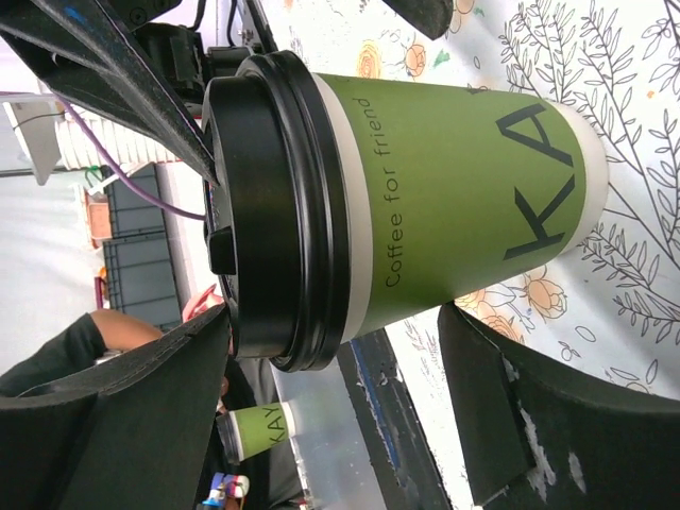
<question>Tell me the distance from the viewpoint to point (37, 292). Report lengths in centimeters.</question>
<answer>231.7cm.</answer>
<question>Measure how far point (408, 344) and point (160, 234) are from each other. Report lengths in centimeters.</question>
<answer>238.0cm.</answer>
<question>I need the actual distance from point (37, 292) to point (470, 115), not the on-screen one. Report lengths in centimeters.</question>
<answer>281.2cm.</answer>
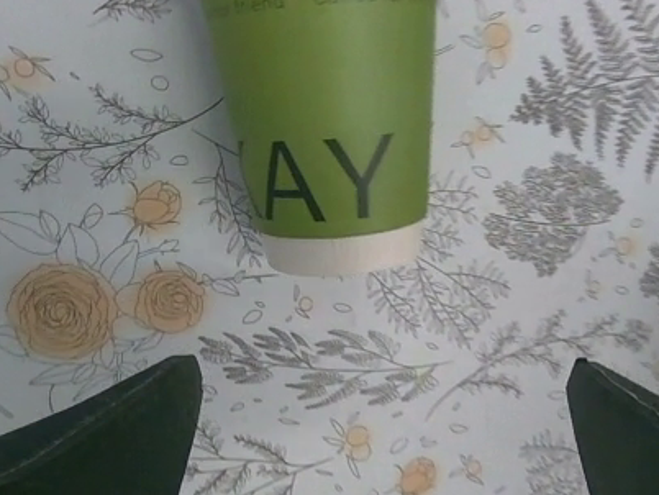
<question>Tell me the distance from the viewpoint to point (623, 241). Report lengths in centimeters.</question>
<answer>31.5cm.</answer>
<question>Measure how far point (238, 104) and point (148, 217) are from each other. Report lengths in centimeters.</question>
<answer>7.5cm.</answer>
<question>I need the actual distance from point (486, 469) to point (125, 110), not the on-screen one. Report lengths in centimeters.</question>
<answer>23.2cm.</answer>
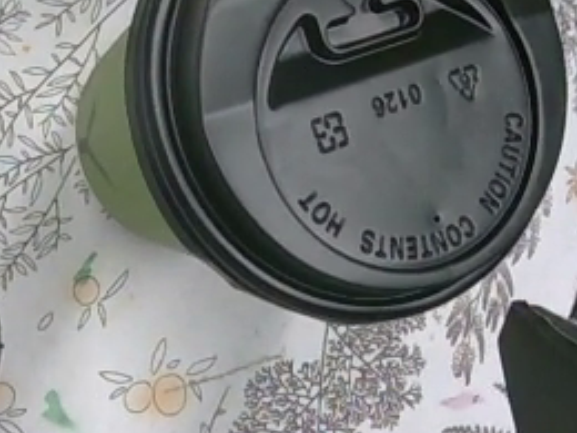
<question>Tell me the distance from the viewpoint to point (41, 180). Report lengths in centimeters.</question>
<answer>24.9cm.</answer>
<question>Measure how far point (258, 403) and point (143, 3) are from each other. Report lengths in centimeters.</question>
<answer>16.2cm.</answer>
<question>I need the actual distance from point (41, 180) to point (160, 338), not the on-screen one. Report lengths in centimeters.</question>
<answer>6.0cm.</answer>
